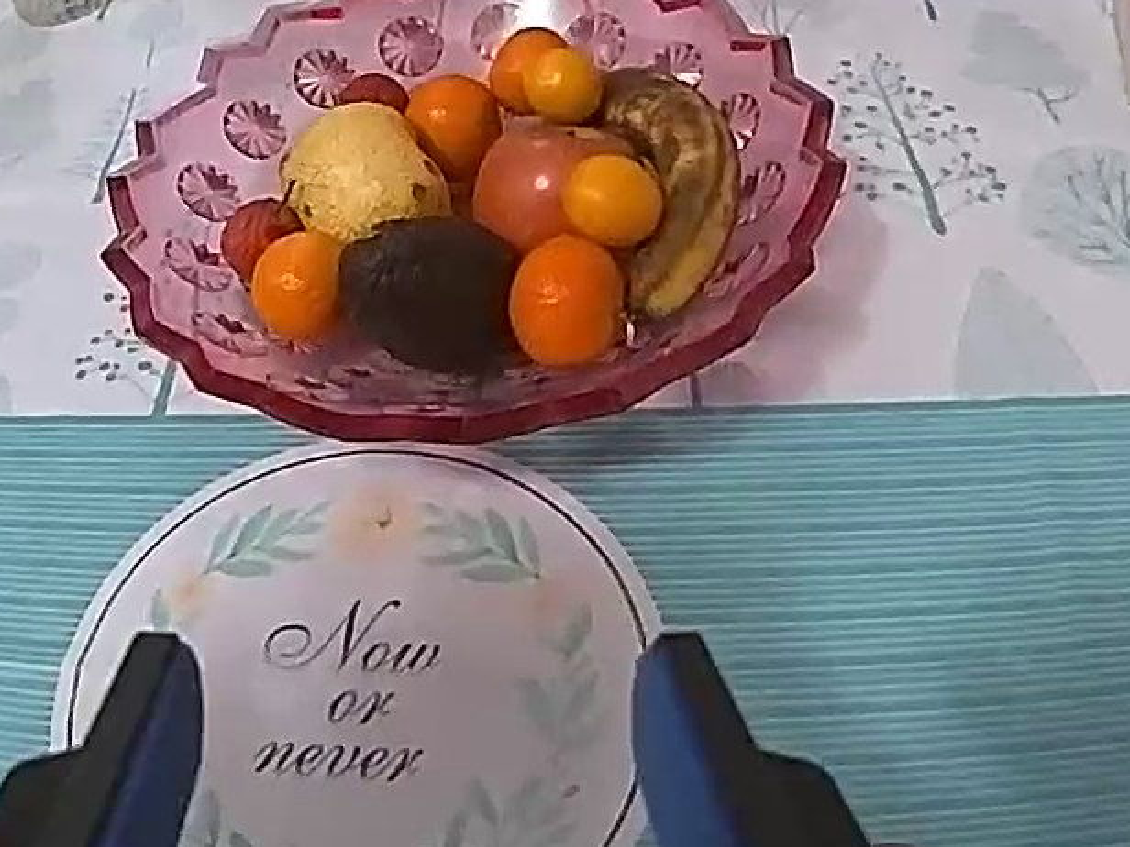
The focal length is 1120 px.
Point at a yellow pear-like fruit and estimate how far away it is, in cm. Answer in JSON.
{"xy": [362, 171], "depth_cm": 41.1}
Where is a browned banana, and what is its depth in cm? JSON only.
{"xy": [697, 189], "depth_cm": 38.5}
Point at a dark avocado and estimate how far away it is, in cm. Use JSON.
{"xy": [426, 294], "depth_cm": 37.1}
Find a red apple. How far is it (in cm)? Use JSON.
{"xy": [532, 180], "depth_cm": 40.8}
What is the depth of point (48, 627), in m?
0.38
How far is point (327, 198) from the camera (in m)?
0.41
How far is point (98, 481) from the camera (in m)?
0.42
